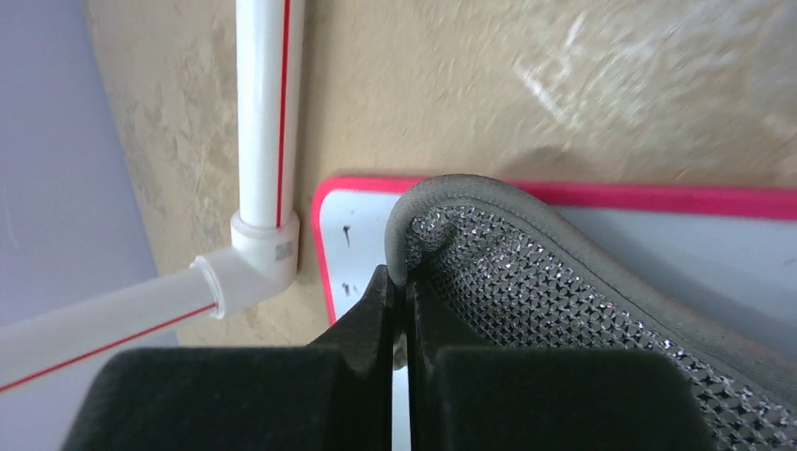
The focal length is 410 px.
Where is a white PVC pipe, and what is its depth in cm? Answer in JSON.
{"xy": [270, 19], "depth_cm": 15.1}
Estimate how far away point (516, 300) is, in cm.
12.0
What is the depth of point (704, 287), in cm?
9.2
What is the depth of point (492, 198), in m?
0.113
